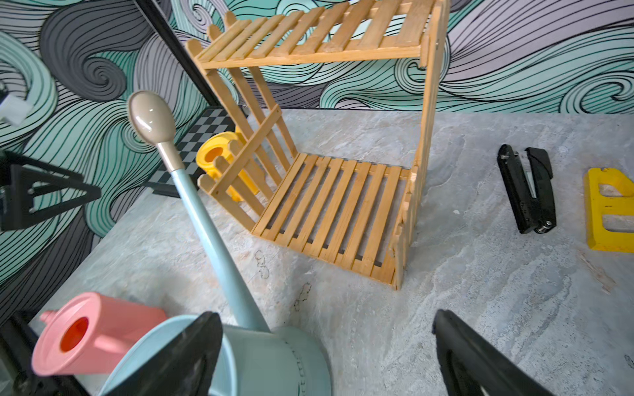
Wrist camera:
- For this image, determine the depth of the surface at x=558, y=90. (in cm) Digits only.
= 42.6
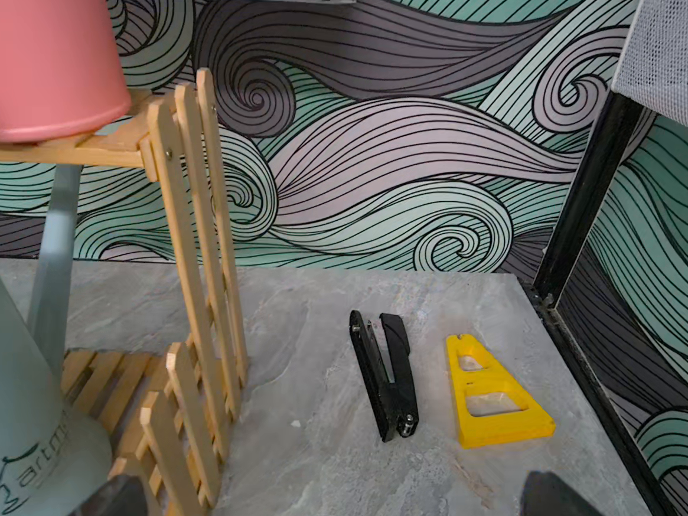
- For this image, determine the depth of the surface at x=494, y=387. (in cm) Digits only.
= 42.9
